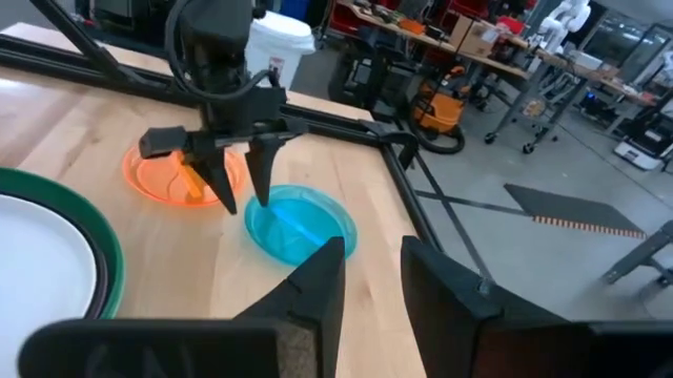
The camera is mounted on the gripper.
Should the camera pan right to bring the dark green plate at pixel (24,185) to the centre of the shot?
No
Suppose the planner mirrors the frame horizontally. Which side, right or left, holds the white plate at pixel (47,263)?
Right
